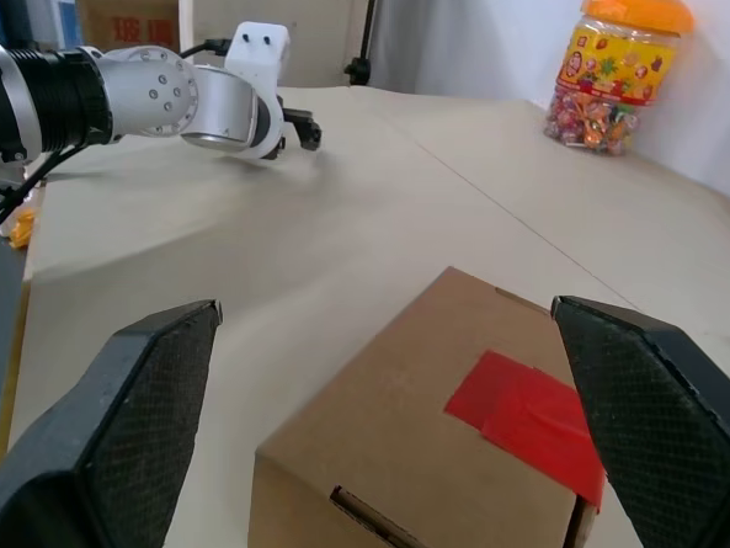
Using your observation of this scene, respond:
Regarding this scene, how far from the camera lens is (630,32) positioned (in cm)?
68.5

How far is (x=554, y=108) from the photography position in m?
0.79

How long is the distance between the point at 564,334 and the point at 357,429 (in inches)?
3.95

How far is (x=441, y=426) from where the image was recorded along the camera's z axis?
18.4 centimetres

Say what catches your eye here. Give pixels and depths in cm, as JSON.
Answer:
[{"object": "box", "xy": [411, 474], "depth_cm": 16.4}]

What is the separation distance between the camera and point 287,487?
162 mm

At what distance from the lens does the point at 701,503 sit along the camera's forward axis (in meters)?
0.06

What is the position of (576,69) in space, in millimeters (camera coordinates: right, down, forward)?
(328, -316, 740)

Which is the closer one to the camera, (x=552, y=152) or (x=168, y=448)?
(x=168, y=448)

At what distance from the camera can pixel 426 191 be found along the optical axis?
1.719 ft

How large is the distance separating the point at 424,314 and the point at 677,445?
181mm

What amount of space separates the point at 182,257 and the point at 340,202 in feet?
0.55

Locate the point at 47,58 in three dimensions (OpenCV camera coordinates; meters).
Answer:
(-0.192, -0.130, 0.291)

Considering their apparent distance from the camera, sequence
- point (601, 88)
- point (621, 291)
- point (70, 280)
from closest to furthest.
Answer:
point (70, 280) → point (621, 291) → point (601, 88)

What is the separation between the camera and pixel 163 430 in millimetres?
73

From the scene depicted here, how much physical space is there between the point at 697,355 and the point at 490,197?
1.615 feet

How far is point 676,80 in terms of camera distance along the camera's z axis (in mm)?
753

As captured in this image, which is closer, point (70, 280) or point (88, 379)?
point (88, 379)
